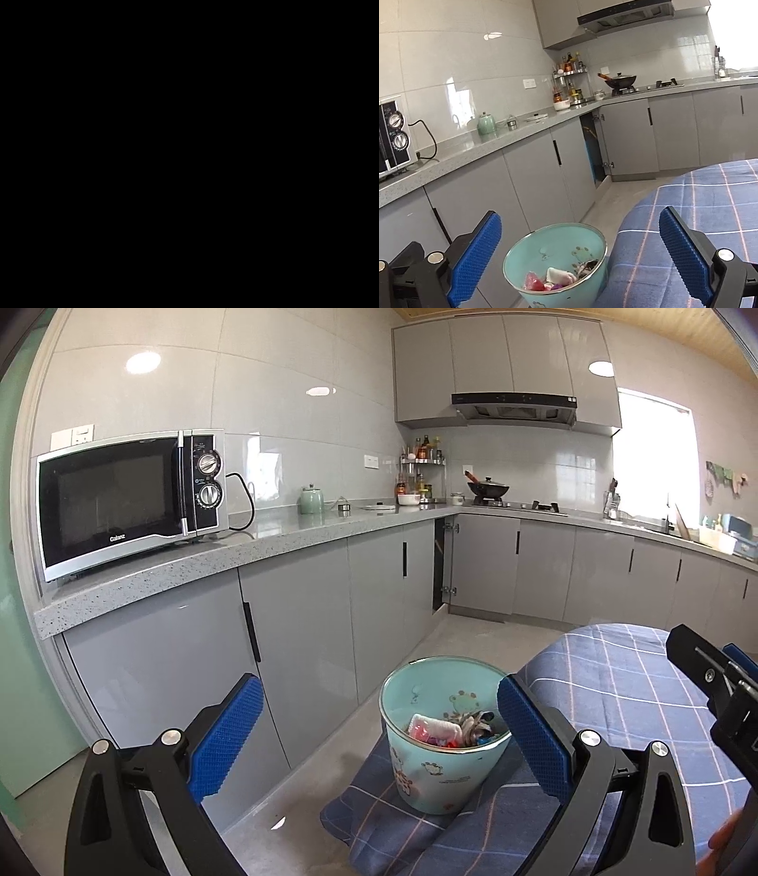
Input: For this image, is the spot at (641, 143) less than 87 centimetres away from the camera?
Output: No
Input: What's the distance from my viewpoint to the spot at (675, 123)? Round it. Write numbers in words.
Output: One hundred seventy centimetres
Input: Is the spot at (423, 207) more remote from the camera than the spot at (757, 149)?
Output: No
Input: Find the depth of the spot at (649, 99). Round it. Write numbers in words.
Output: One hundred seventy-three centimetres
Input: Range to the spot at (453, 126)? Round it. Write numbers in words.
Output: One hundred thirty-one centimetres
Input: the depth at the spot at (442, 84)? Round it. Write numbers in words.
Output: One hundred twenty-three centimetres
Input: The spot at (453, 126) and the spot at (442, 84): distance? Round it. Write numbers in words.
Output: Twenty-eight centimetres
